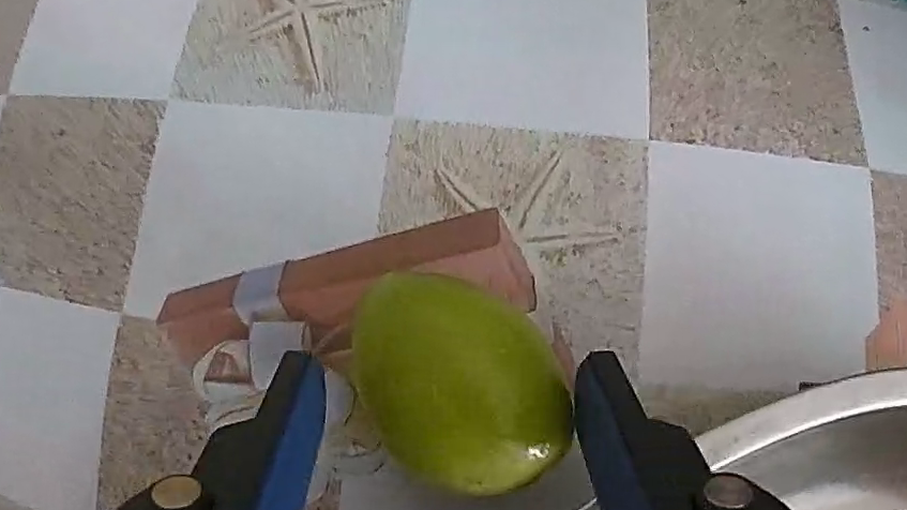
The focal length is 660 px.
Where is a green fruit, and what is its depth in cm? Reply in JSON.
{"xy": [460, 384], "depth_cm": 11.5}
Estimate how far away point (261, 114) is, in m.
0.171
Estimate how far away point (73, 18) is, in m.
0.187
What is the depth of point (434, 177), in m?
0.163
